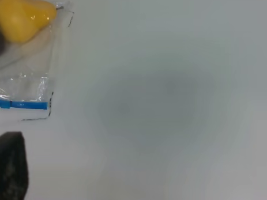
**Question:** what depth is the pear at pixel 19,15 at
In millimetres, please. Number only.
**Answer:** 464

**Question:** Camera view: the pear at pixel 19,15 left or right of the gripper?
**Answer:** left

